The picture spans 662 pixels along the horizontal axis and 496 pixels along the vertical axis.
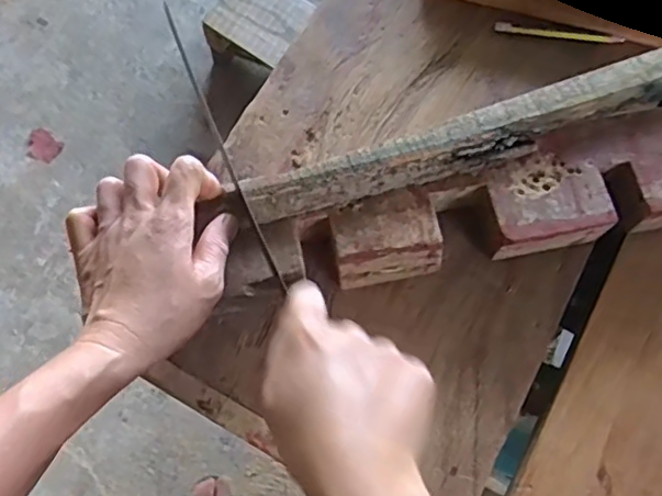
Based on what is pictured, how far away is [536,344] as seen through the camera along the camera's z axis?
451mm

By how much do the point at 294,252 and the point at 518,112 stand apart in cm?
18.3

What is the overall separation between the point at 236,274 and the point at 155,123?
113.9 centimetres

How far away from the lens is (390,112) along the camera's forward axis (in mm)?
510

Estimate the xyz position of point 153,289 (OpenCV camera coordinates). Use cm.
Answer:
(-9.9, 2.3, 35.9)

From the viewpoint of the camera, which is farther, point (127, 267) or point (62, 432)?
point (127, 267)

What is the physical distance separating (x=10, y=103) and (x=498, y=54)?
126.6 cm

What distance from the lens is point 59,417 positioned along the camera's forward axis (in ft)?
1.032

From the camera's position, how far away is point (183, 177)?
39.0 cm

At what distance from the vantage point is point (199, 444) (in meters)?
1.229

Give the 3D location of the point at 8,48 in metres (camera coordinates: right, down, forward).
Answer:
(-0.740, -0.457, 1.478)

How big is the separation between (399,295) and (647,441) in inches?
7.52

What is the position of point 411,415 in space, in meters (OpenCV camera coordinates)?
(0.041, 0.086, 0.330)

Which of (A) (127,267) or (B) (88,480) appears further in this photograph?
(B) (88,480)

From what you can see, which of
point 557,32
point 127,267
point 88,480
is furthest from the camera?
point 88,480

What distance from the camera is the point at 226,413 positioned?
432 mm

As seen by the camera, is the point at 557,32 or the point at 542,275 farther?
the point at 557,32

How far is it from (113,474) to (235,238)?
0.949 meters

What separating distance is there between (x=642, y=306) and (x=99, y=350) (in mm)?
367

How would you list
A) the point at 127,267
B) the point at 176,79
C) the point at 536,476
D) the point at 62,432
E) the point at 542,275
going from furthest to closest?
1. the point at 176,79
2. the point at 542,275
3. the point at 536,476
4. the point at 127,267
5. the point at 62,432

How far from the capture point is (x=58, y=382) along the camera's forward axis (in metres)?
0.320

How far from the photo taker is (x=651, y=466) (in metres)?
0.427

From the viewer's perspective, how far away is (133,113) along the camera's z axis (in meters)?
1.465
